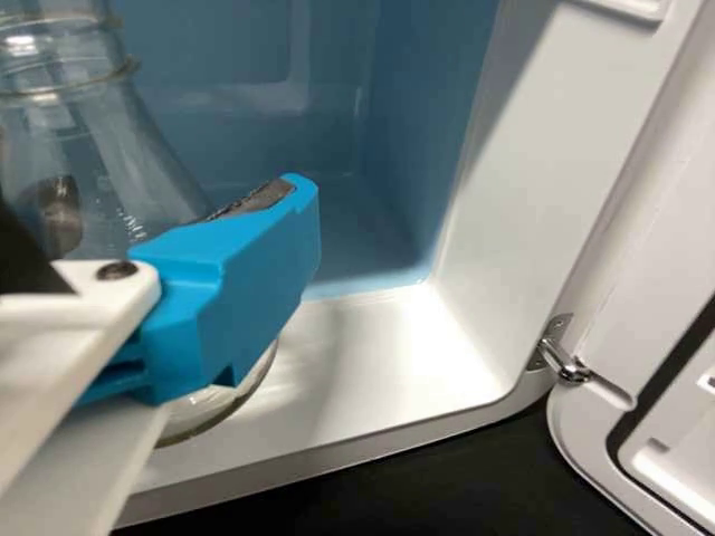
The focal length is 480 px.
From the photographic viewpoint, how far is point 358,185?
338 mm

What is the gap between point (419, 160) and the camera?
0.261m

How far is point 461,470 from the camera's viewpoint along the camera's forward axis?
22.8cm

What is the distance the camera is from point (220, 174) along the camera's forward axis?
321 millimetres

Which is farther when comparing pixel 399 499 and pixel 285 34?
pixel 285 34

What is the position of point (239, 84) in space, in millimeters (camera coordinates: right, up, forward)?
(-66, 108, 286)

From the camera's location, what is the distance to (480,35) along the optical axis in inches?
7.92

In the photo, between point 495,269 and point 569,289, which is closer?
point 569,289

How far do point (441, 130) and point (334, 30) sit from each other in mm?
98

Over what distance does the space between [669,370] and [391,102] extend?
19.3cm

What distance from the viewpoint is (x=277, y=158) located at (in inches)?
12.83

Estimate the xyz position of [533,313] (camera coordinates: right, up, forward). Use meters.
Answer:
(0.074, -0.018, 0.200)

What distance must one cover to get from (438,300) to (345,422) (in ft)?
0.291

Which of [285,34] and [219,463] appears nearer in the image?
[219,463]

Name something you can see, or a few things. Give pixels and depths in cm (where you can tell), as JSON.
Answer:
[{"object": "flask", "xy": [78, 168]}, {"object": "door hinge", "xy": [564, 363], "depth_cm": 19.9}]

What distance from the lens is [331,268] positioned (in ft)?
0.917

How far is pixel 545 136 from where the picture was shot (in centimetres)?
17.9

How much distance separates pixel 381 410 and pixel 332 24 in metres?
0.213
